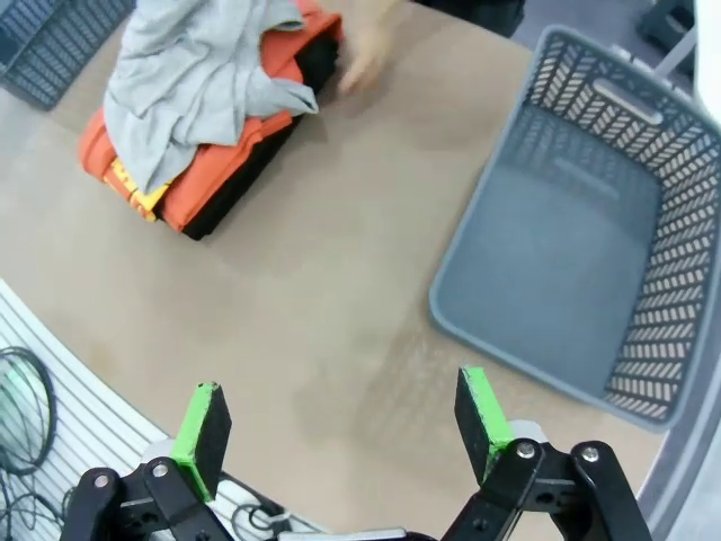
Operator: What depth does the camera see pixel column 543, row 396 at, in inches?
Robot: 14.2 in
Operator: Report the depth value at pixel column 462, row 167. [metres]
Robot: 0.405 m
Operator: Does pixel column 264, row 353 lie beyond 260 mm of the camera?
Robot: yes
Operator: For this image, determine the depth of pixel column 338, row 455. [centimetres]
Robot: 36.3 cm
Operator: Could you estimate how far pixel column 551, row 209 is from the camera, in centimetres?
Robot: 39.0 cm
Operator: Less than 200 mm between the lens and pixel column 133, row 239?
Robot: no
